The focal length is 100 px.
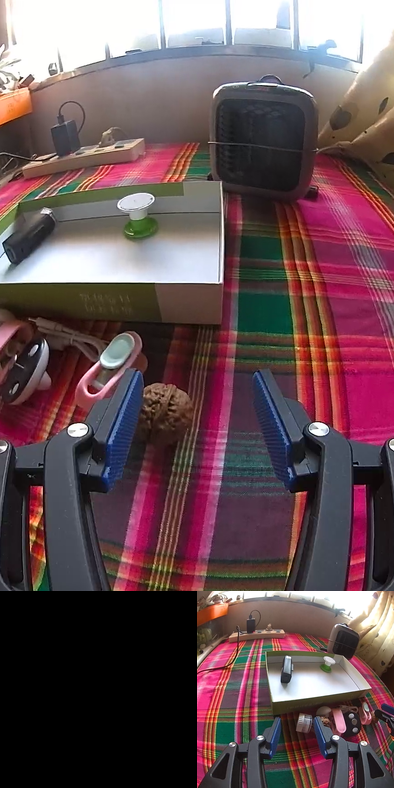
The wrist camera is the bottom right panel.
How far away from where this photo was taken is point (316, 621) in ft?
1.590

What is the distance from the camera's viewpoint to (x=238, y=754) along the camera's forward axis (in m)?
0.058

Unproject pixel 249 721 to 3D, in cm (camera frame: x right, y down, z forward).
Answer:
(-7.2, 4.8, 13.1)

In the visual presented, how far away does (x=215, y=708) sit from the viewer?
0.423ft

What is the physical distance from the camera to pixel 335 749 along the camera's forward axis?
2.52 inches

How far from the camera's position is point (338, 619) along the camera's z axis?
468mm

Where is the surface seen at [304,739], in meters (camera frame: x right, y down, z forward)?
(0.013, 0.073, 0.129)

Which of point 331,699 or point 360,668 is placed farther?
point 360,668

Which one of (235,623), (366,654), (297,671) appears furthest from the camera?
(366,654)

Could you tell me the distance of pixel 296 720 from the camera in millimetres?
147

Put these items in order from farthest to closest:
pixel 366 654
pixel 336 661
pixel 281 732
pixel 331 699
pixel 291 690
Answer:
pixel 366 654
pixel 336 661
pixel 291 690
pixel 331 699
pixel 281 732

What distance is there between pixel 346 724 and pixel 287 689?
0.127m

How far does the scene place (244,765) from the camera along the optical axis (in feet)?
0.279

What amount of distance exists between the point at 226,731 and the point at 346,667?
1.122 ft

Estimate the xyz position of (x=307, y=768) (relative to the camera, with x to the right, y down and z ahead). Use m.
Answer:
(0.017, 0.107, 0.098)

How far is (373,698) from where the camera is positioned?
0.225 m

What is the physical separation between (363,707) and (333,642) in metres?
0.244

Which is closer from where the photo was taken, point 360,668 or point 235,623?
point 360,668

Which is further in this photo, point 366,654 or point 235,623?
point 366,654

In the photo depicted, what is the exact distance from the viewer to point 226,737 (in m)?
0.104

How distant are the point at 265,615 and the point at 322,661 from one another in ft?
1.477

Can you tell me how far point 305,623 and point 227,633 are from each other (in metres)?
0.492

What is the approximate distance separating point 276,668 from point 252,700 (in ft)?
0.320
